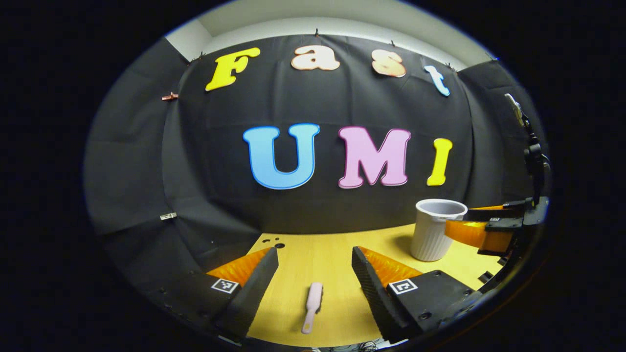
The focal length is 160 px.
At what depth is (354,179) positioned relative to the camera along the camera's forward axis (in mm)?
636

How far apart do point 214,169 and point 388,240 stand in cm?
88.7

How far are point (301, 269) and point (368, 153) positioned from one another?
0.566 m

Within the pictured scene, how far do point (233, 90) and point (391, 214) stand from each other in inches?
39.55

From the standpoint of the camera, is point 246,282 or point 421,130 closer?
point 246,282

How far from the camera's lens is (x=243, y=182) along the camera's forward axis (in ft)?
2.093

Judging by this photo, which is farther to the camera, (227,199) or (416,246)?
(227,199)

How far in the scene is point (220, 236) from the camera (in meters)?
0.624

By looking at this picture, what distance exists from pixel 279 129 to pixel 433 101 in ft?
2.500

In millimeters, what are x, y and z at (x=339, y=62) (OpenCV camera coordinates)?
(116, -581, 495)

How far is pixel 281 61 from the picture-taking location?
494mm

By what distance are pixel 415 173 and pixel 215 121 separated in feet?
3.153

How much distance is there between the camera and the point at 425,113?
0.536 meters

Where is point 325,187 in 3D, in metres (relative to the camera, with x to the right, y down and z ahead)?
(0.053, 0.037, 0.652)

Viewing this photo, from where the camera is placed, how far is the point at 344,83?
20.65 inches

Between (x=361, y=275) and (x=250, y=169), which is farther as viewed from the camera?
(x=250, y=169)

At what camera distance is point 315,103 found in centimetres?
55.2

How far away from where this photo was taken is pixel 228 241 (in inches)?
25.64

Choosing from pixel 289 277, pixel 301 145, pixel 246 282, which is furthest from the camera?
pixel 301 145

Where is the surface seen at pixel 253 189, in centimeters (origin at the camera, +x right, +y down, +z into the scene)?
(-26.3, 5.4, 65.2)

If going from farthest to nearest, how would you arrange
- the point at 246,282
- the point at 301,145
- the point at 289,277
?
the point at 301,145
the point at 289,277
the point at 246,282

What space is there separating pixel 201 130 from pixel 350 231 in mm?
917

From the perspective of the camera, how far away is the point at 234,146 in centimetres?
59.2
